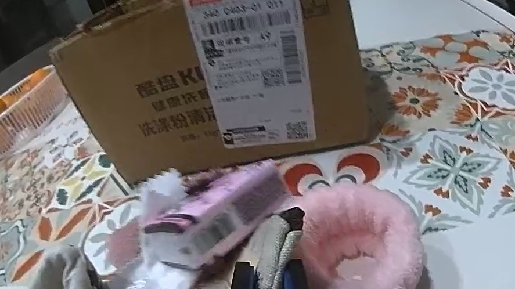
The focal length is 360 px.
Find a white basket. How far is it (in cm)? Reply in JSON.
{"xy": [33, 108], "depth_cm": 54.2}
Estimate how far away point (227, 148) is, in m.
0.287
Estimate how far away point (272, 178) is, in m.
0.173
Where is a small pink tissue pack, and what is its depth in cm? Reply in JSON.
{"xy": [220, 216], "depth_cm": 15.7}
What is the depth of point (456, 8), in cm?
45.1
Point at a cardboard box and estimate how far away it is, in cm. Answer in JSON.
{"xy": [262, 27], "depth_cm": 21.6}
